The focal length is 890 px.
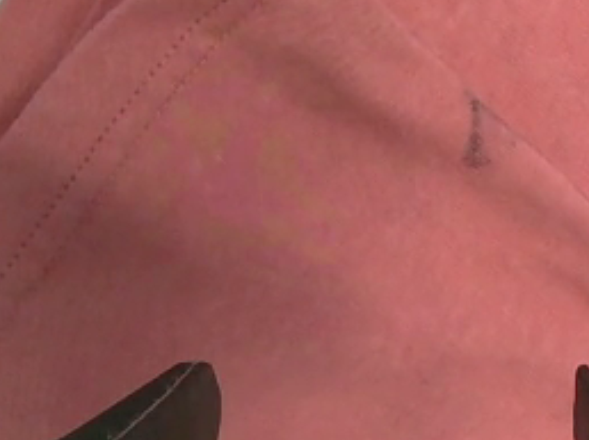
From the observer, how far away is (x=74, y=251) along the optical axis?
181 mm

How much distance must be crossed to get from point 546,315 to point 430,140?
0.06 meters

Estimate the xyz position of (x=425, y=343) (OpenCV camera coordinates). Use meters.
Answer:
(0.032, 0.030, 0.211)

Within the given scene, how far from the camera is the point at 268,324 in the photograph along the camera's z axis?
0.651 feet

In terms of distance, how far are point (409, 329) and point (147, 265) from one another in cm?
6.3

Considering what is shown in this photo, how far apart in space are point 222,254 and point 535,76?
8.4 centimetres

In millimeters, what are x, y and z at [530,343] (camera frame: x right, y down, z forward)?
(60, 32, 221)

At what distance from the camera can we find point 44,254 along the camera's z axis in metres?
0.18

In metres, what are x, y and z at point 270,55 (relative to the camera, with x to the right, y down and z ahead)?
(-0.004, -0.034, 0.186)

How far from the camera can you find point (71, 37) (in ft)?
0.58

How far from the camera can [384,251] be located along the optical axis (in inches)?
8.01

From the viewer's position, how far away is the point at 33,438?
188mm

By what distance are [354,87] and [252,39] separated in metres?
0.03

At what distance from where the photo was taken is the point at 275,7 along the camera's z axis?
0.18m

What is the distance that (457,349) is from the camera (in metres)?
0.21

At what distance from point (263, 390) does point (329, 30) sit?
8.0 cm

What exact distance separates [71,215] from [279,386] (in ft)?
0.20

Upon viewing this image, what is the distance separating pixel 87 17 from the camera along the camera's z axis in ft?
0.57
